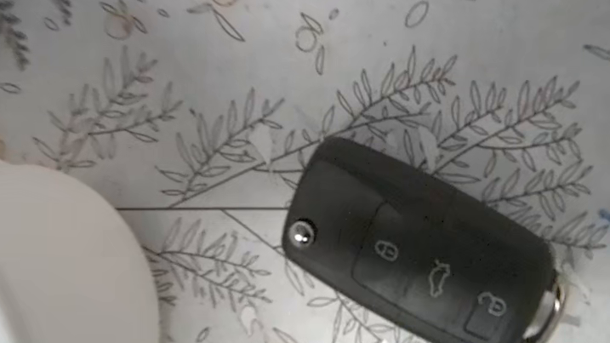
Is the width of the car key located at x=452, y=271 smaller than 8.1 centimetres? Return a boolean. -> true
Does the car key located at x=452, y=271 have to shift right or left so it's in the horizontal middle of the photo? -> left
